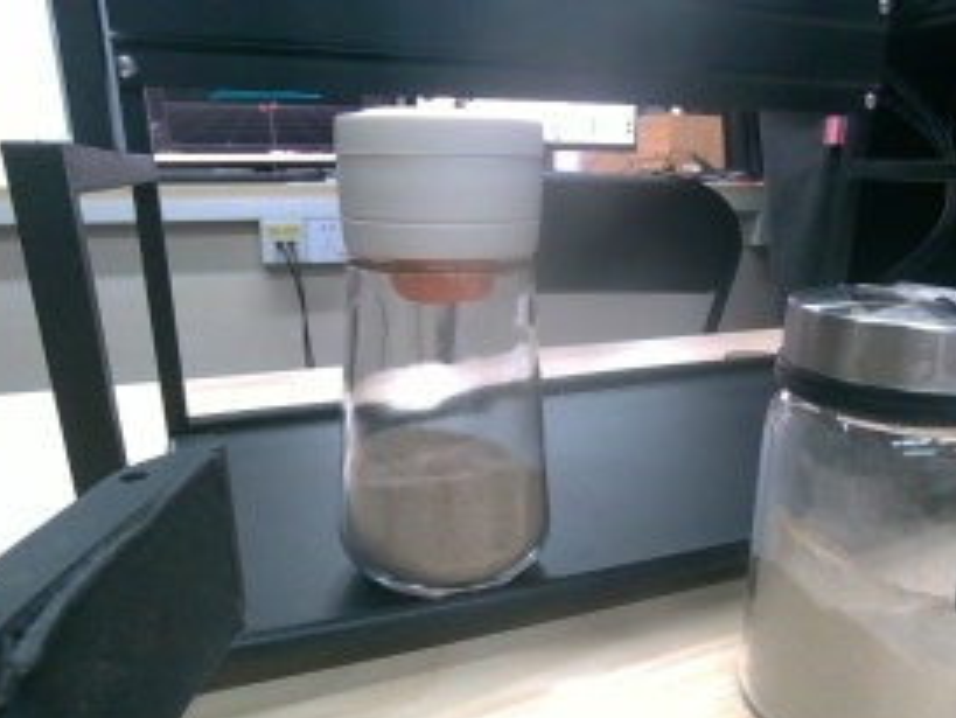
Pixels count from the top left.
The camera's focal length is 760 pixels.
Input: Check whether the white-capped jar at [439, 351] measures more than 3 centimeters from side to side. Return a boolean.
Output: True
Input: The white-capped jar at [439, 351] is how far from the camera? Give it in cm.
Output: 22.3 centimeters.
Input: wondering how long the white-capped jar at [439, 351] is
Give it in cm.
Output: 14.2 centimeters.
